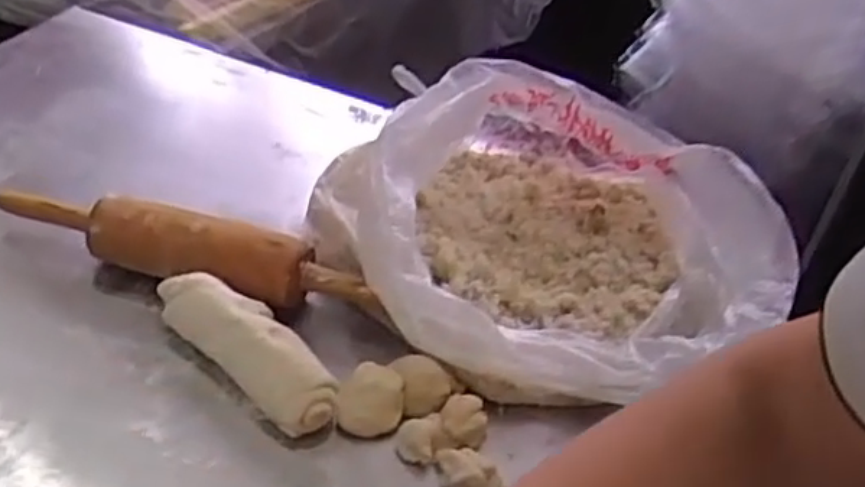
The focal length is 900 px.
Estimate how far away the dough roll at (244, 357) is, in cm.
63.2
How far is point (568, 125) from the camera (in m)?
0.618
